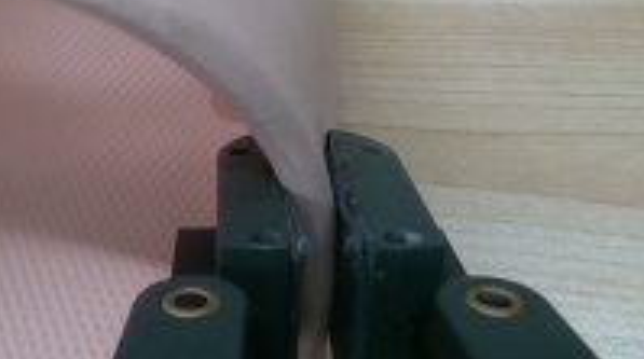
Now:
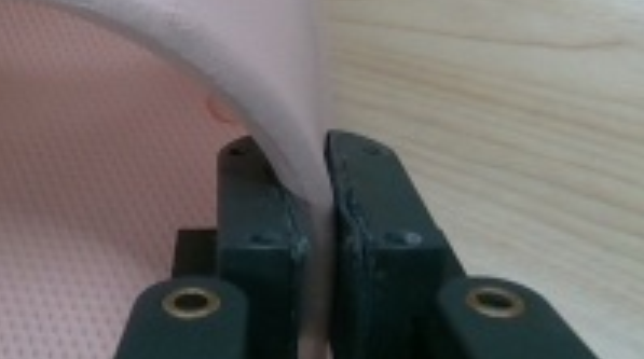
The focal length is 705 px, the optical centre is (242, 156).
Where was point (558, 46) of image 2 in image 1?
out of view
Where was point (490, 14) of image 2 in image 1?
out of view
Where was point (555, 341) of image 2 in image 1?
on the gripper
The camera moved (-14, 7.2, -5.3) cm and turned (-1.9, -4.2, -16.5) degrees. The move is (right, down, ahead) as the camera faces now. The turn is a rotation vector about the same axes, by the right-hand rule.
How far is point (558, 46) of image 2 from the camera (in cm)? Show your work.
Same point in image 1: out of view, so can't triangulate
Depth ≈ 20.0 cm
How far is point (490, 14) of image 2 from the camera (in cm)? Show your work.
Same point in image 1: out of view, so can't triangulate
Depth ≈ 20.8 cm
